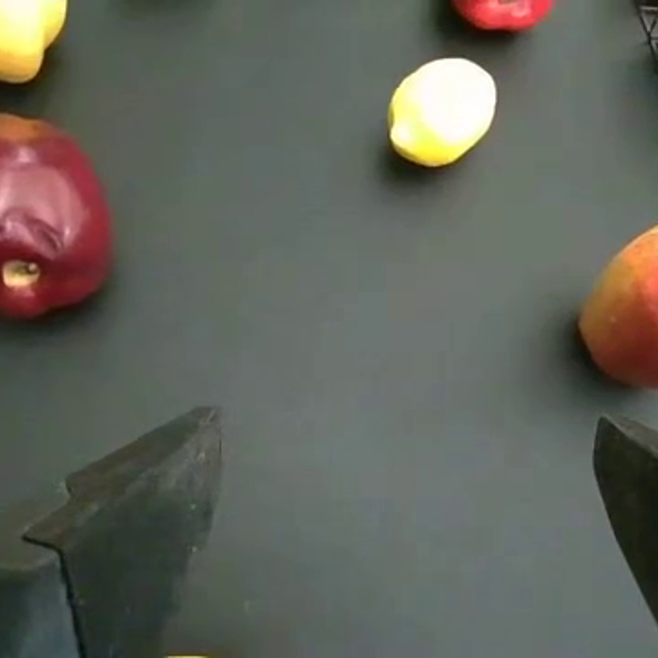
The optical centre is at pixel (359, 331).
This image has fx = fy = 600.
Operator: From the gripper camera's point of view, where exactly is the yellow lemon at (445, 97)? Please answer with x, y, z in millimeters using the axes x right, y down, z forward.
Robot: (42, -119, 301)
